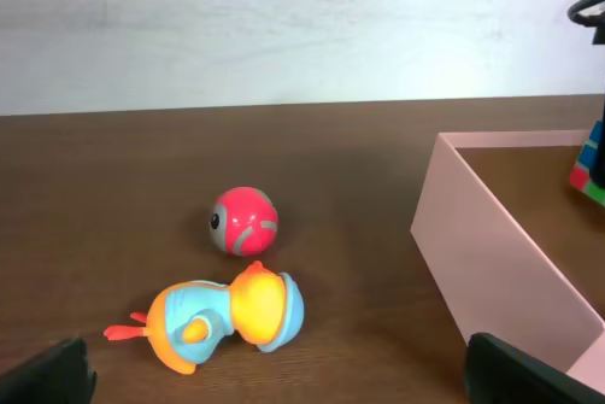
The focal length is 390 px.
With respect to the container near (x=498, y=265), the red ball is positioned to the left in the frame.
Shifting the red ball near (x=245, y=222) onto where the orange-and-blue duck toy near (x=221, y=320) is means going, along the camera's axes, 0.3 in left, 2.3 in down and 2.7 in back.
